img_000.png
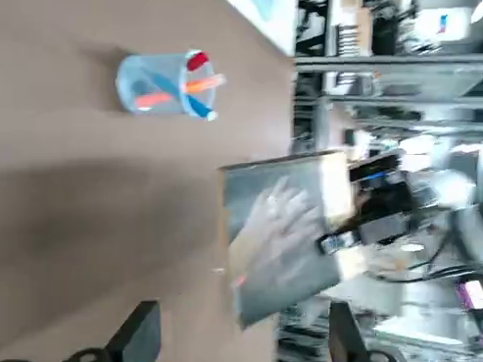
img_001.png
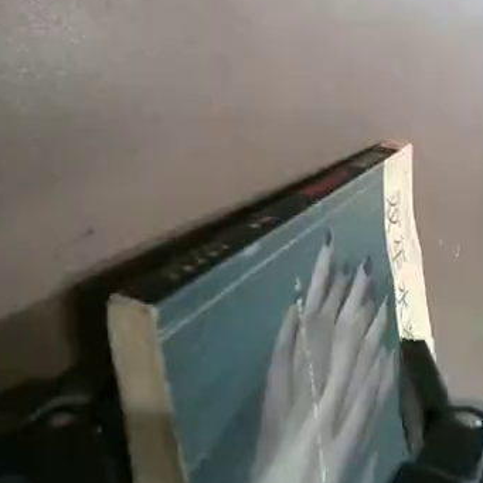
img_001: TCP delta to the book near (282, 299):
0.1 centimeters left, 1.4 centimeters up and 0.9 centimeters forward
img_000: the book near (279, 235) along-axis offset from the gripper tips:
28.3 centimeters
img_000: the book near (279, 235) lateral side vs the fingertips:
right
